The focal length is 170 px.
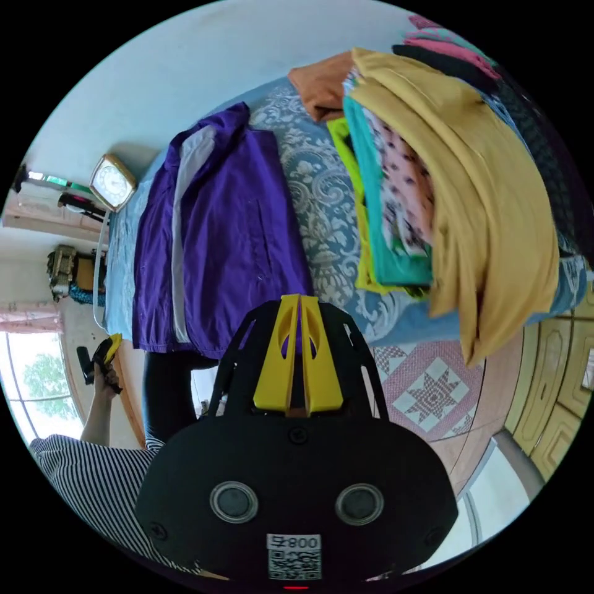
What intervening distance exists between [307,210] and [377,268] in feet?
0.71

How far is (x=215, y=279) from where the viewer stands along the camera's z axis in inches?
14.29

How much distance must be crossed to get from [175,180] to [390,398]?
144.7cm

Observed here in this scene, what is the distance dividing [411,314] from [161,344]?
64.5 cm

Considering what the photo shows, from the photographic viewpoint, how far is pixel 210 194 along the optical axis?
0.40m

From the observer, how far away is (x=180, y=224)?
0.42m

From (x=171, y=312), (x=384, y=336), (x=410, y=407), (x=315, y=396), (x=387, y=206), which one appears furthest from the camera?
(x=410, y=407)

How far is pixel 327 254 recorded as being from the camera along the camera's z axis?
0.30 metres

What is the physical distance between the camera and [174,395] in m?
0.42

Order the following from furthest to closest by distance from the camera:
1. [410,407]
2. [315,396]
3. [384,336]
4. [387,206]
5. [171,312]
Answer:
[410,407]
[171,312]
[384,336]
[387,206]
[315,396]

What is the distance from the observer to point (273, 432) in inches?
1.77

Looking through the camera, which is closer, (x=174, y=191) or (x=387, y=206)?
(x=387, y=206)

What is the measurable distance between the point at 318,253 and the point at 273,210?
138 millimetres

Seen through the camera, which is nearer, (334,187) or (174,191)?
(334,187)

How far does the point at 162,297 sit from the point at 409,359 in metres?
1.10

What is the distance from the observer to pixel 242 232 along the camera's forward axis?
0.35 meters

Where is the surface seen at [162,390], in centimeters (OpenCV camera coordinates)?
(-43.0, 27.9, 40.0)

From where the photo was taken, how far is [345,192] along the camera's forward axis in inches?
11.45

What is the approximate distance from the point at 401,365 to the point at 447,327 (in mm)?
679

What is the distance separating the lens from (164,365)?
447mm

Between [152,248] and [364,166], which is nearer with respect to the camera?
[364,166]

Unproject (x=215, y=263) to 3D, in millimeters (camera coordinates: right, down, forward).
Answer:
(-194, -84, 365)

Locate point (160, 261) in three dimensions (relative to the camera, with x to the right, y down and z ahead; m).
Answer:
(-0.460, -0.130, 0.457)
